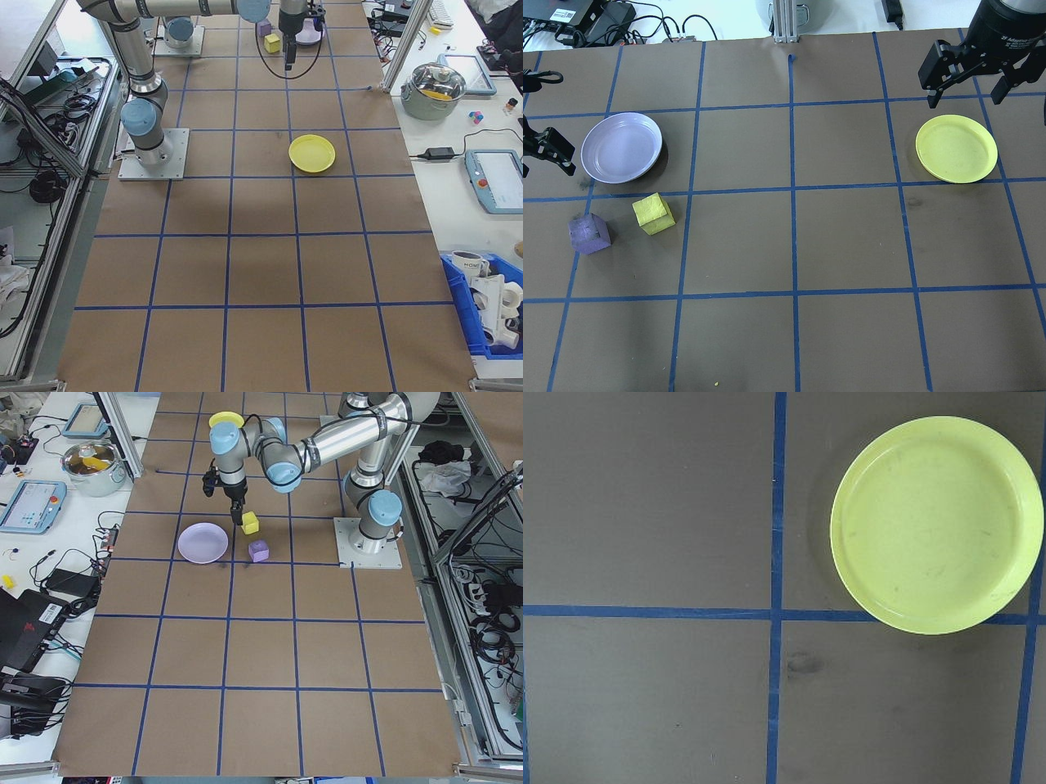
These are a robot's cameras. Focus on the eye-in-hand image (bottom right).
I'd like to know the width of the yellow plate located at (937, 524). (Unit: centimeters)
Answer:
Just about 18.6 centimeters.
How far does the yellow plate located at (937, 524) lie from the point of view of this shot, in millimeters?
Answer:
Depth: 456 millimeters.
